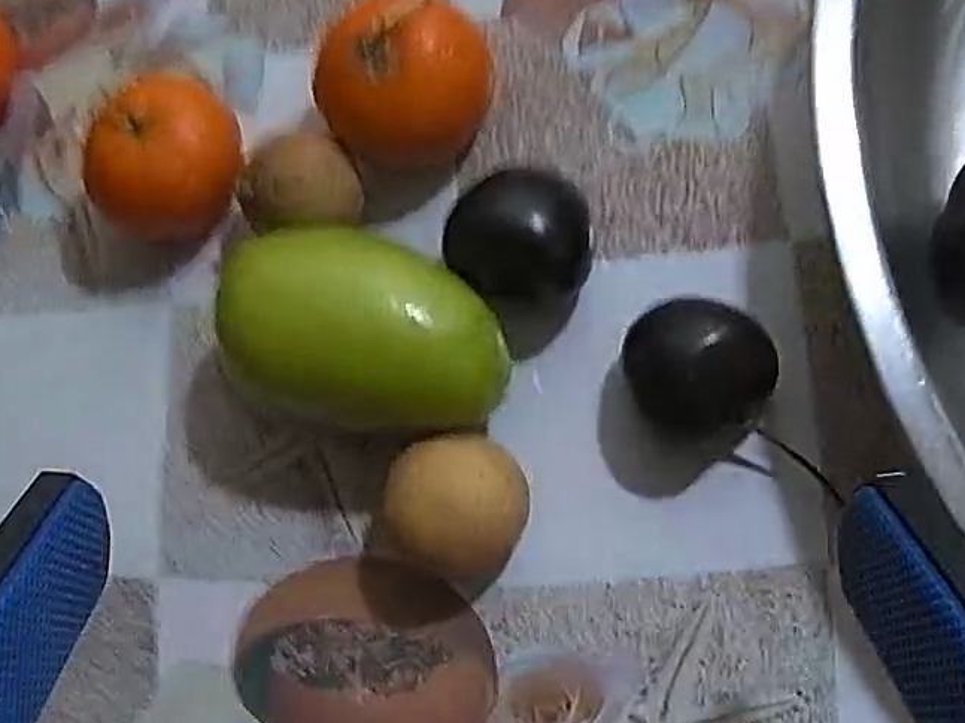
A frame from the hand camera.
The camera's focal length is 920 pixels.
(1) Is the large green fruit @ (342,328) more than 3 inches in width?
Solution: no
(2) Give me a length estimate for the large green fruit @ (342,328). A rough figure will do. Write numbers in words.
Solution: two inches
